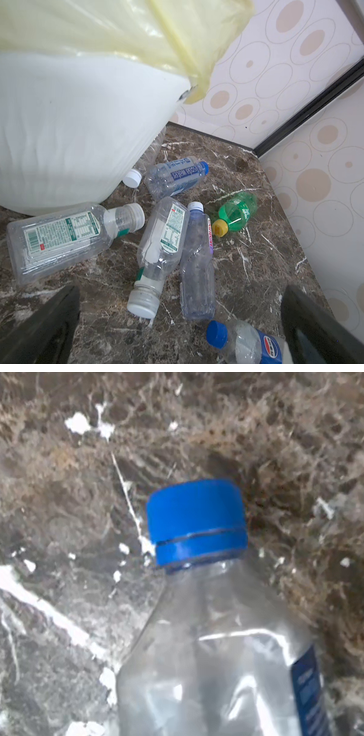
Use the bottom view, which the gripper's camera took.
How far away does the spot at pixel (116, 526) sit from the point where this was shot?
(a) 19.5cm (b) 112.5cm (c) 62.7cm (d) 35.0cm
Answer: a
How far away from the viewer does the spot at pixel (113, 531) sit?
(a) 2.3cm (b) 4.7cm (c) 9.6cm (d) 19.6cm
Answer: d
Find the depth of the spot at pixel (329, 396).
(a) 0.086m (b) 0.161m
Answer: b
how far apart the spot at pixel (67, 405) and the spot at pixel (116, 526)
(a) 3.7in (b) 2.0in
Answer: b
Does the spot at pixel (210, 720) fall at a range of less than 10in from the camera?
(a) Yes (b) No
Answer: a
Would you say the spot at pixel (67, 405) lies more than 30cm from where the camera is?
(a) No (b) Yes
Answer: a
